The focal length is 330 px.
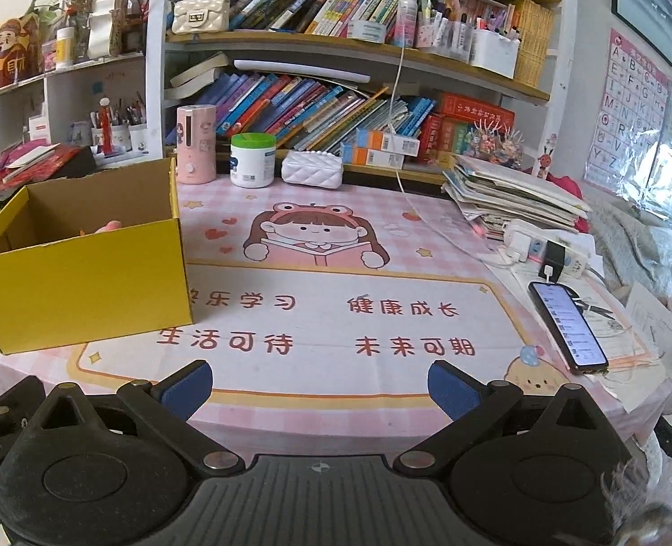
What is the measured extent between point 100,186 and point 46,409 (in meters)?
0.439

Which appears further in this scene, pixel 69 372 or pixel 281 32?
pixel 281 32

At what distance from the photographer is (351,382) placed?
0.969ft

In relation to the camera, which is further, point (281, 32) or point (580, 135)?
point (580, 135)

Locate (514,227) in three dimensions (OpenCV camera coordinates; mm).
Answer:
(332, -86, 556)

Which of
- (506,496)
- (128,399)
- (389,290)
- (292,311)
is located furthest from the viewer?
(389,290)

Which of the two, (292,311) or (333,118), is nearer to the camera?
(292,311)

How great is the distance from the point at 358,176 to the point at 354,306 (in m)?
0.466

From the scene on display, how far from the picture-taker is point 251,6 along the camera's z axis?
56.0 cm

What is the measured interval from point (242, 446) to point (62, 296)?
0.213m

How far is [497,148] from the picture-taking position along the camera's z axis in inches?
29.40

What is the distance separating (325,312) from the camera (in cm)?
37.3

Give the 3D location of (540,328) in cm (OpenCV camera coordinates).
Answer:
(28.7, 7.5, 39.9)

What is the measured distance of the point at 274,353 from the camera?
31.1cm

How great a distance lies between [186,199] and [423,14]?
0.670 metres

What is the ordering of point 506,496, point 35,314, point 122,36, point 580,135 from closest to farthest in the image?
point 506,496, point 35,314, point 122,36, point 580,135

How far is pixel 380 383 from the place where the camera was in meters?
0.299

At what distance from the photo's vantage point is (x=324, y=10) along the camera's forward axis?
0.600 m

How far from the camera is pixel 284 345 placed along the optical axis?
32.2cm

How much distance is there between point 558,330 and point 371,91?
68.8 centimetres

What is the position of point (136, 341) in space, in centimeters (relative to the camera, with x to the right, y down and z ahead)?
(-20.0, 6.9, 28.9)

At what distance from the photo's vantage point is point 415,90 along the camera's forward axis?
0.780 metres

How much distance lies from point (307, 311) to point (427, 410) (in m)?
0.168
